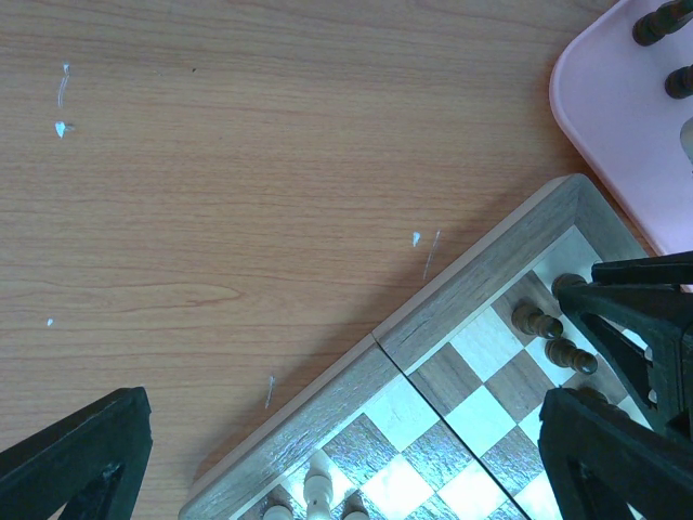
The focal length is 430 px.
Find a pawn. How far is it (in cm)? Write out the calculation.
Position in the image: (561, 351)
Opposite edges: (547, 344), (595, 369)
Apparent size = sqrt((595 - 547)**2 + (369 - 344)**2) = 54 px
Physical size ~ 2.7 cm
Depth = focal length * physical size / apparent size = 430 * 2.7 / 54 = 21.5 cm
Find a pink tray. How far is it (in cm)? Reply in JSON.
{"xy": [612, 105], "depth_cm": 24.4}
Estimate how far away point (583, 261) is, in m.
0.226
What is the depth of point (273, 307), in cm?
24.3
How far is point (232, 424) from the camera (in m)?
0.245
